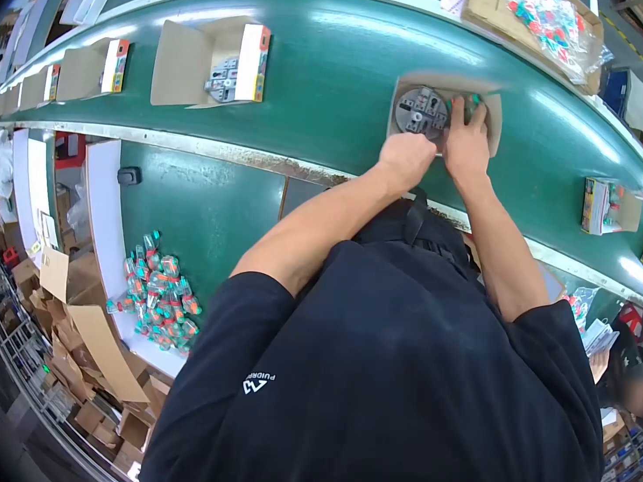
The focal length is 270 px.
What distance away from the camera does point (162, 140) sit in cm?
58.9

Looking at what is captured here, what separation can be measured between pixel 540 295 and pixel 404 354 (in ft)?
0.754

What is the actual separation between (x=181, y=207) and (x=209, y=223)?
0.326 ft

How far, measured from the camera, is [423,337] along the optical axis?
0.622 ft

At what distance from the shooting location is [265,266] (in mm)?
281

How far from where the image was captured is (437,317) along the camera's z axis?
0.680 ft

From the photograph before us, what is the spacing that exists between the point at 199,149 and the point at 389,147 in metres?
0.447

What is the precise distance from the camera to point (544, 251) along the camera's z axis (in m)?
0.505

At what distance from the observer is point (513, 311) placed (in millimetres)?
268

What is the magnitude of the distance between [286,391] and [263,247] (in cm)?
17.1

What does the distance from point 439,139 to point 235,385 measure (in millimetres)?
530

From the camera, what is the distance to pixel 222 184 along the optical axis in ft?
1.988

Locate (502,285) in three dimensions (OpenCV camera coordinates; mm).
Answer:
(237, 60, 293)

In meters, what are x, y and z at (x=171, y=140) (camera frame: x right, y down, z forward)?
(-0.397, -0.258, 0.584)

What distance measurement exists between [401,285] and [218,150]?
0.517 metres

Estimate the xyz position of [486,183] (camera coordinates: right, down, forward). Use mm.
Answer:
(258, -92, 359)

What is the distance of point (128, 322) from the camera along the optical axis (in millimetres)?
848

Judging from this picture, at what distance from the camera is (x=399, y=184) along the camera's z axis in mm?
366
